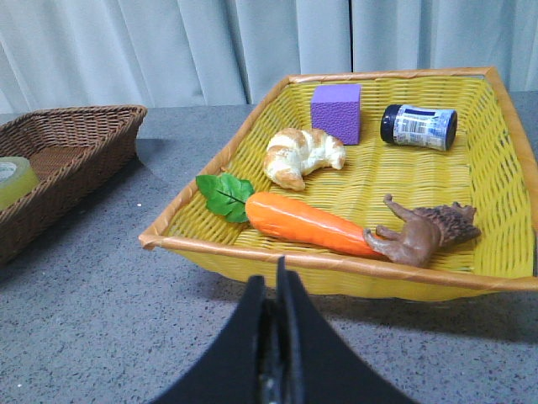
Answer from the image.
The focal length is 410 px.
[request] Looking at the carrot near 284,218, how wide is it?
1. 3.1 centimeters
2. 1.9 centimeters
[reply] 1.
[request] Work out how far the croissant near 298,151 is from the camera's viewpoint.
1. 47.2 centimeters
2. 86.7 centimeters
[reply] 1.
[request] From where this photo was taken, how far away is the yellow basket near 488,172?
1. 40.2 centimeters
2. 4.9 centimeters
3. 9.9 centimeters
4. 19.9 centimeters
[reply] 1.
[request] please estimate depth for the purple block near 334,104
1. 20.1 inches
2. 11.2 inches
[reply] 1.
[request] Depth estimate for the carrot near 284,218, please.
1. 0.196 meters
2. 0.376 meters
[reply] 2.
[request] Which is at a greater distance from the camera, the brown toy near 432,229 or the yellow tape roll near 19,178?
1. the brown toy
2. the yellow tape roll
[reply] 2.
